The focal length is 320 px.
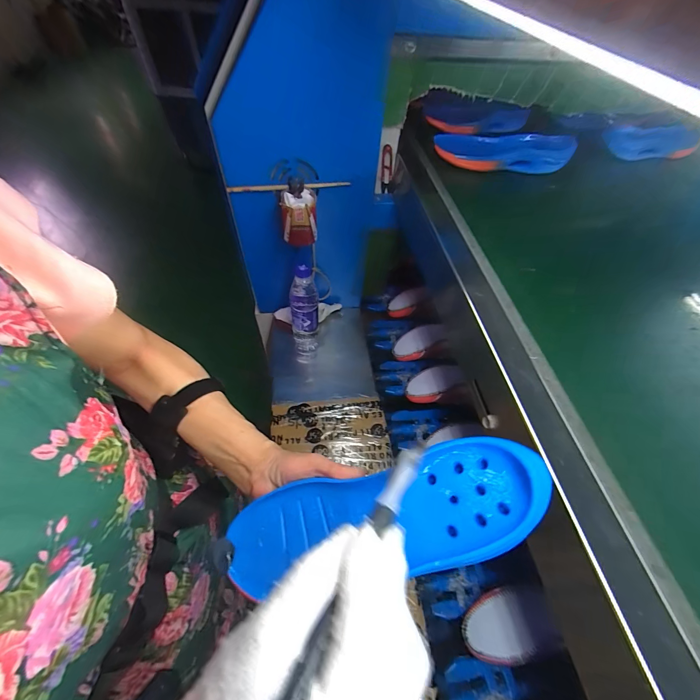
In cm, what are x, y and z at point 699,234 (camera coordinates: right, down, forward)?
(80.7, -26.7, 73.0)

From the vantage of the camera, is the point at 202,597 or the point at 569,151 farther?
the point at 569,151

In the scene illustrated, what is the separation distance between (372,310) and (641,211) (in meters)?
0.688

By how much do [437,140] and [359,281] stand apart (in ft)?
1.625

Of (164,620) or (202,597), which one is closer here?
(164,620)

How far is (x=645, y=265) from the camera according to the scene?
81.3 centimetres

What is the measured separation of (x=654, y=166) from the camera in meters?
0.673

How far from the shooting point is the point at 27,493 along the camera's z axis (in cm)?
15.4

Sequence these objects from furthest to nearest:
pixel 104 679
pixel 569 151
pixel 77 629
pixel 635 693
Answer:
pixel 569 151 > pixel 635 693 > pixel 104 679 > pixel 77 629

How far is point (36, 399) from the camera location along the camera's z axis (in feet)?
0.544

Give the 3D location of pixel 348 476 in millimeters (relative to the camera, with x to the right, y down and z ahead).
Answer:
(-1, 108, 271)

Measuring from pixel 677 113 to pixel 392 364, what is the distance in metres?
0.726

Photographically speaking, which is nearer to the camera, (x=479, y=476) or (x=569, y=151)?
(x=479, y=476)

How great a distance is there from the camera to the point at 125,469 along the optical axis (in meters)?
0.204

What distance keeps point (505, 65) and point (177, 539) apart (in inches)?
30.68

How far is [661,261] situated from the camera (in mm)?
794

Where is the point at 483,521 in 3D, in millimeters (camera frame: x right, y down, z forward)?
(98, 126, 233)

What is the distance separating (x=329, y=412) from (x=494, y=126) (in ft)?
2.231

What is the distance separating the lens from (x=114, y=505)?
192mm

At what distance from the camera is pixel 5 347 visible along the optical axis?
0.163 meters

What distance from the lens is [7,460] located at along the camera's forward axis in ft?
0.491

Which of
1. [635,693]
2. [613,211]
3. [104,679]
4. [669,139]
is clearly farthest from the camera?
[613,211]

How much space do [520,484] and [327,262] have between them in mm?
912
